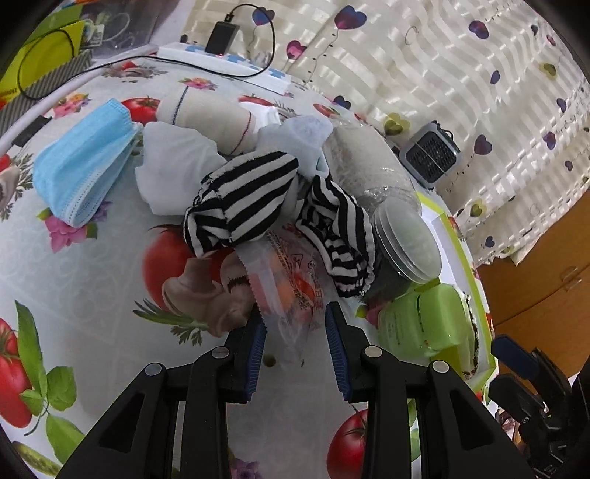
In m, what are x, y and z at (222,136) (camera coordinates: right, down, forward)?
(-0.054, -0.087, 0.151)

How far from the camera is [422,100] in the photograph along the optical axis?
1.355 ft

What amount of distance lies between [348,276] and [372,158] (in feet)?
0.395

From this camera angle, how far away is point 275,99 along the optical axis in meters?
0.306

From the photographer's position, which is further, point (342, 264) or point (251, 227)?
point (342, 264)

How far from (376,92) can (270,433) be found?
2.012 feet

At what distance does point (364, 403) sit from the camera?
128 mm

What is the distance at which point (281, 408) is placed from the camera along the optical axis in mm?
105

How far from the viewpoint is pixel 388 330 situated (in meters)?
0.155

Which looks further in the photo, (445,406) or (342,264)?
(342,264)

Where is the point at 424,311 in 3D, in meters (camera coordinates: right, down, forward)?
(0.089, 0.041, 0.133)

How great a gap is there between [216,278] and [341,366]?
0.085m

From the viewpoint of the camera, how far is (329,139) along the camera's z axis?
226mm

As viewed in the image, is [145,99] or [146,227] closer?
[146,227]

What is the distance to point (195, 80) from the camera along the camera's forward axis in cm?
23.6

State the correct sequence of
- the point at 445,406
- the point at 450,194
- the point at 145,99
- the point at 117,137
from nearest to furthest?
the point at 445,406, the point at 117,137, the point at 145,99, the point at 450,194

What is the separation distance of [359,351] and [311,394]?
2.45 inches

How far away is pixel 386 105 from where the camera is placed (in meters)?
0.445

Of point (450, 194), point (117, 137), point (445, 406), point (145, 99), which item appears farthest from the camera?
point (450, 194)

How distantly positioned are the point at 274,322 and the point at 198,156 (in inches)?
3.92

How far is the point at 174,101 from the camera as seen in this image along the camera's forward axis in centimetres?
12.2

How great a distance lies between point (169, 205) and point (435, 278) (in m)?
0.181

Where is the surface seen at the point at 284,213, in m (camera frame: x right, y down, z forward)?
(-0.007, -0.025, 0.148)
